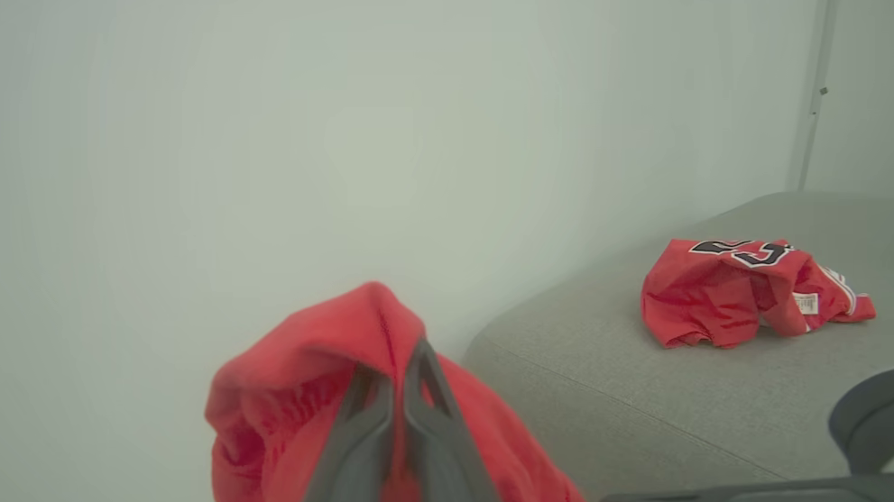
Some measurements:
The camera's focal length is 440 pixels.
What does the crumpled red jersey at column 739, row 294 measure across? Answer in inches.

3.6

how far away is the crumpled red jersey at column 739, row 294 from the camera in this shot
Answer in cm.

45.4

